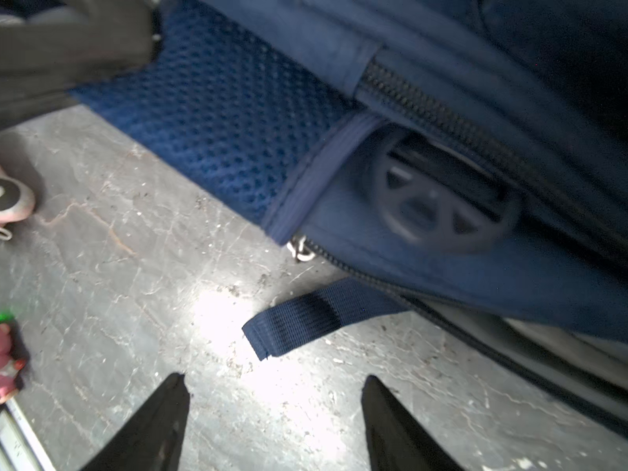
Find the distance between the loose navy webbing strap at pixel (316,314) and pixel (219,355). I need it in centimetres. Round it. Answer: 8 centimetres
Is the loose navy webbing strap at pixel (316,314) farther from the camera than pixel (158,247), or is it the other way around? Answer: Pixel (158,247)
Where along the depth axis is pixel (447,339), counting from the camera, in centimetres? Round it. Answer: 16 centimetres
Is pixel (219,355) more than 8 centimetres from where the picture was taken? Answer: Yes
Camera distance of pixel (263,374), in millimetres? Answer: 177 millimetres
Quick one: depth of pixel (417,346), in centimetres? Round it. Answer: 16 centimetres
